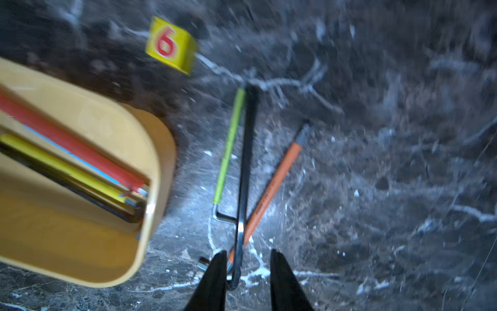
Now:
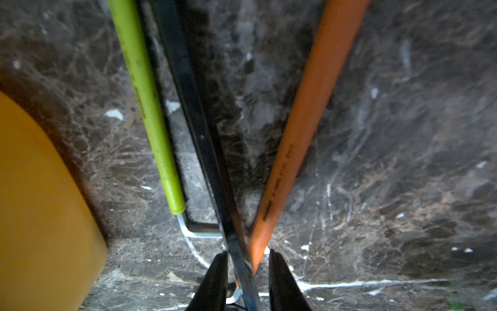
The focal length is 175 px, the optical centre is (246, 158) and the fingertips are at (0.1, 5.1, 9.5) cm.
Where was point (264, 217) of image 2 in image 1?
[255, 215]
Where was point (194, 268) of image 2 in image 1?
[203, 247]
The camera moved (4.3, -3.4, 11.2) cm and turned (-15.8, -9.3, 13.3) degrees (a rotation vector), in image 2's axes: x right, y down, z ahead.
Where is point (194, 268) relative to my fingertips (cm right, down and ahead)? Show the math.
Same point in image 1: (203, 247)
Lens distortion: small
Corrected for the turn = (203, 247) rotated by (15.8, 9.3, -13.3) degrees = (249, 195)
Shift in y = 195 − 268 = -73 px
Pixels from centre = 195 − 158 = 37 px
Depth = (focal length × move down − pixels from centre × move ahead) ÷ shift = (175 × (-3.4) − 37 × 11.2) ÷ (-73) = (-595 − 414.4) ÷ (-73) = -1009.4 ÷ (-73) = 13.8 cm
Right of the camera ≈ -4.1 cm
Down from the camera ≈ 8.1 cm
Offset = (right, down, depth) − fingertips = (-4.1, 8.1, 13.8) − (0.1, 5.1, 9.5) = (-4.2, 3.0, 4.3) cm
Between the fingers? no
